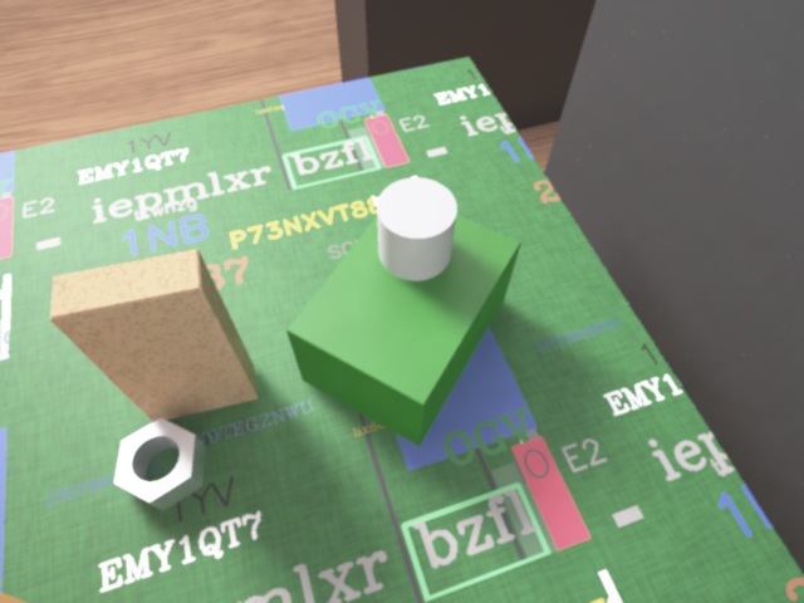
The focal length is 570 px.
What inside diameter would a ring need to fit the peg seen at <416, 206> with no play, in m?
0.034
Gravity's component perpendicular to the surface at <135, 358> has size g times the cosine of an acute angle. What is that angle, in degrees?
90
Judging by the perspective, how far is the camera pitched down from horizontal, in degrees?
58
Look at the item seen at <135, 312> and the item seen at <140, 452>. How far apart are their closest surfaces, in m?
0.006
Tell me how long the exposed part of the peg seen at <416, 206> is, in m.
0.031
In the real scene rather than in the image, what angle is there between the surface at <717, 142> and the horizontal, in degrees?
90
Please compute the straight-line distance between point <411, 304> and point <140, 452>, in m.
0.138
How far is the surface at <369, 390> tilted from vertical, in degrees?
0
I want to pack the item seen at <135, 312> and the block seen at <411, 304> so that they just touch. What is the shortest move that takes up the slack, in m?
0.023
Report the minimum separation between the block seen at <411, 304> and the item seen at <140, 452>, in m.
0.054
